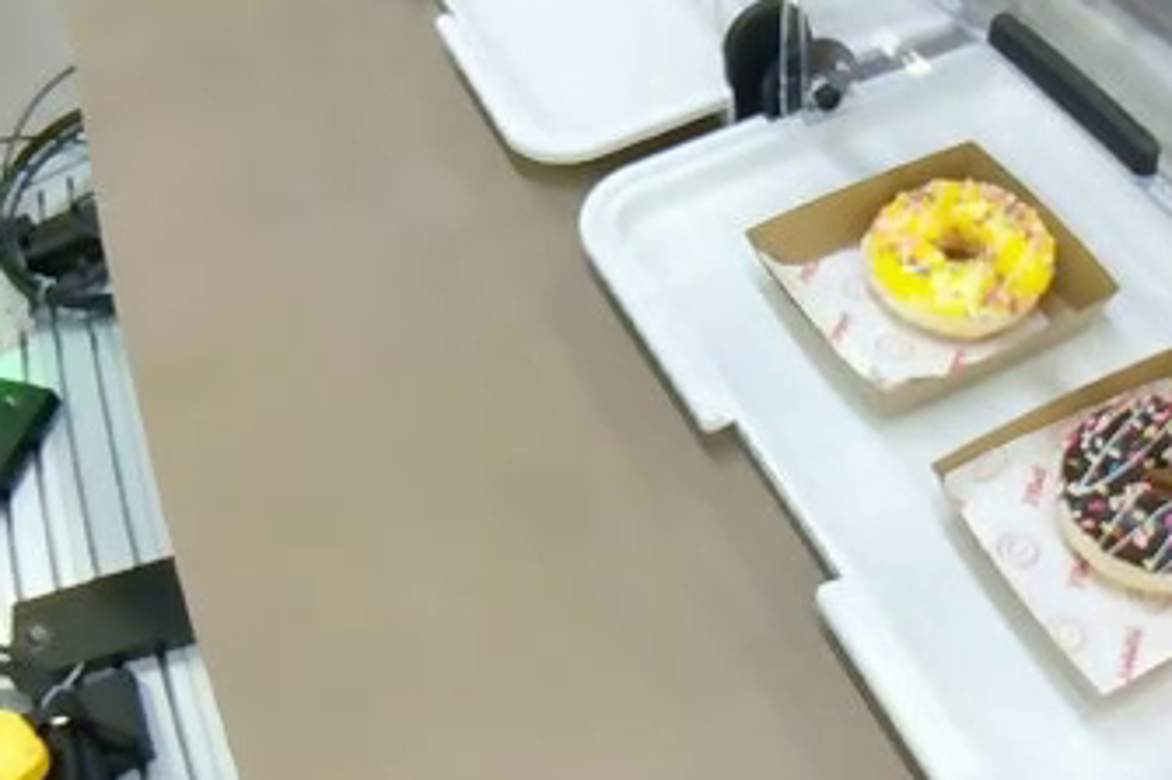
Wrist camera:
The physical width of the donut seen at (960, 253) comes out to 0.092 m.
